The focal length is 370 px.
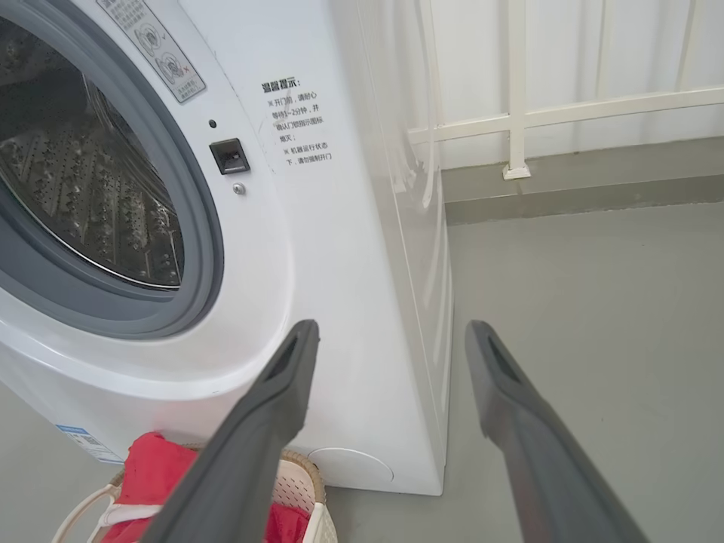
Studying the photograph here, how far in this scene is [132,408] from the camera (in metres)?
0.465

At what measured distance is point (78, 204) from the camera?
597 millimetres

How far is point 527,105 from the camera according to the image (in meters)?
1.042

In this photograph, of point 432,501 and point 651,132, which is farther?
point 651,132

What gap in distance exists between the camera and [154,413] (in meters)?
0.460

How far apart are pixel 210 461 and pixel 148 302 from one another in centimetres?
43.1

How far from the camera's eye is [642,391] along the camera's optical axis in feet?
1.702

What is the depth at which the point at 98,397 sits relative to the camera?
47.2cm

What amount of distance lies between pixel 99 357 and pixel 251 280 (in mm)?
273

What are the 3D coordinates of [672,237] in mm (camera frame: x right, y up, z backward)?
(716, 81, -813)

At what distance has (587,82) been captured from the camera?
0.979 m

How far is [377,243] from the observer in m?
0.252

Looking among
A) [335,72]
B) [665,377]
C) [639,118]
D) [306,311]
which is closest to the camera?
[335,72]

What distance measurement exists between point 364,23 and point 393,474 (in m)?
0.447

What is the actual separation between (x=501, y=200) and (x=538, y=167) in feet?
0.725

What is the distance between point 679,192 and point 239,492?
119.7 cm

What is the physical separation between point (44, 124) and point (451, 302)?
71.1 centimetres

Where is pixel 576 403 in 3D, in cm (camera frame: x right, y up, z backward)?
(32.7, -20.2, -53.1)

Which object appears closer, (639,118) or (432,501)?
(432,501)

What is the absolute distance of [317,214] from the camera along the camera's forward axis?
24.9 cm

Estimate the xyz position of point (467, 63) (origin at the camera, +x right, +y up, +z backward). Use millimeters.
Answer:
(285, 564, -1028)

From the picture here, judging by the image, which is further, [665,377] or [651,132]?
[651,132]

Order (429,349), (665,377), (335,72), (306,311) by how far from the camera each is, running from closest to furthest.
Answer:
(335,72) < (306,311) < (429,349) < (665,377)
